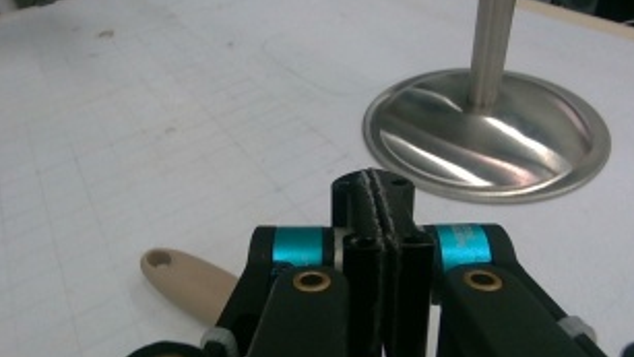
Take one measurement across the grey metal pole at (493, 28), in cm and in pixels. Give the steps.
Physical size: about 1.7 cm
Edges: (475, 26), (508, 31)
Size in pixels = sqrt((508 - 475)^2 + (31 - 26)^2) = 33 px
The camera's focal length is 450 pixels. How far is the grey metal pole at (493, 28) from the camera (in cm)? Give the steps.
Distance from the camera = focal length * physical size / size in pixels = 450 * 1.7 / 33 = 23.2 cm
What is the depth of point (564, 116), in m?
0.27
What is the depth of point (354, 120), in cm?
30.6
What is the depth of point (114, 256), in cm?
23.0
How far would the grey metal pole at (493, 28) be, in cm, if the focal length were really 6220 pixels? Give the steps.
Distance from the camera = focal length * physical size / size in pixels = 6220 * 1.7 / 33 = 320.4 cm
